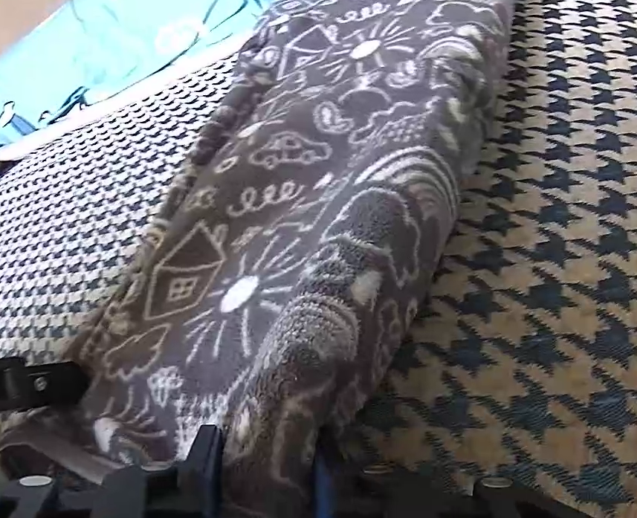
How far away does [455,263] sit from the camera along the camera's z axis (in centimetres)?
21.1

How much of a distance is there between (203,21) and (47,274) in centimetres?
36.9

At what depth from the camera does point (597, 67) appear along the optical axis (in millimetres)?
263

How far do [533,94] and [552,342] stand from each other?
162mm

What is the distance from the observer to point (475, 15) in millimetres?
274

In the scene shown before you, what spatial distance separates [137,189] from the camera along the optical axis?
452mm

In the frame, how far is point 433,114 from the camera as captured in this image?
0.219 m

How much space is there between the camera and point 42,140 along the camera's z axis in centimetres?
77.8

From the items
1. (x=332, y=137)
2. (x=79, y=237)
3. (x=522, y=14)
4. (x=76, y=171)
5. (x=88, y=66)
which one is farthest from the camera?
(x=88, y=66)

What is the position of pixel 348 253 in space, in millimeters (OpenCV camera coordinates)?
(8, -1, 153)

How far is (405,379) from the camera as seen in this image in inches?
7.13

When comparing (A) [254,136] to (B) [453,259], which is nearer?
(B) [453,259]

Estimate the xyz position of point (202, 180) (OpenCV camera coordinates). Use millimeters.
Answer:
(-55, -38, 261)

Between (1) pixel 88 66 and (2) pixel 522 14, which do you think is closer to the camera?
(2) pixel 522 14

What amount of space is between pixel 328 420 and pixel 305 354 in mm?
16

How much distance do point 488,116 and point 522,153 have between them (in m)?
0.024

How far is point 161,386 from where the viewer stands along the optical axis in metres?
0.165
